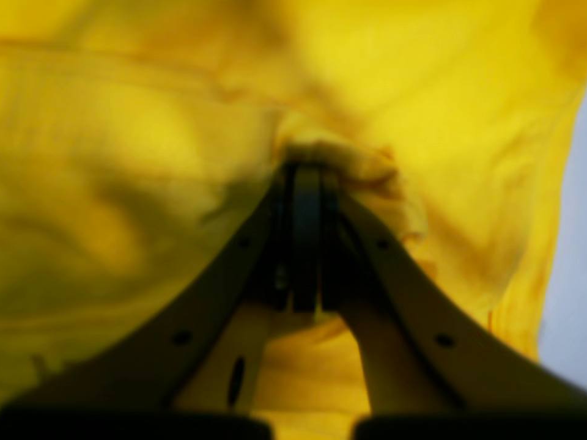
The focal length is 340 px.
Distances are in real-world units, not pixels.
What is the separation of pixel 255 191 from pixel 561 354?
146 mm

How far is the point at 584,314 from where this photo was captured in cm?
13.0

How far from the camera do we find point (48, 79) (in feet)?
0.351

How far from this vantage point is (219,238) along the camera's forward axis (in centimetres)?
11.9

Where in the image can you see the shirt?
(103, 152)

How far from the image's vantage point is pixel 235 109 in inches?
4.33

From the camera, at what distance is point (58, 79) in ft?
0.350

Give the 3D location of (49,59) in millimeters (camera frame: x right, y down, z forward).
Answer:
(-74, -49, 105)

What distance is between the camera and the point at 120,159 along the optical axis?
0.112m

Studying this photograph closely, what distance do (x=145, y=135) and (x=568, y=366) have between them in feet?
0.634

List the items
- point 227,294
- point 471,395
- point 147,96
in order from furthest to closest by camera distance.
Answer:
point 147,96 → point 227,294 → point 471,395

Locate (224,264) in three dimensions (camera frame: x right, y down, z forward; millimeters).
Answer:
(-16, 10, 78)

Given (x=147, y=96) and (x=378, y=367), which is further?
(x=147, y=96)

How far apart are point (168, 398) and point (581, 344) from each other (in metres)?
0.167

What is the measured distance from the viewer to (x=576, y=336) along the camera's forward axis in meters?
0.134

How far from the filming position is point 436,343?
56 mm

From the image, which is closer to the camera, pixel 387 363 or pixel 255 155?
pixel 387 363

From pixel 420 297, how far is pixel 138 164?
0.095m
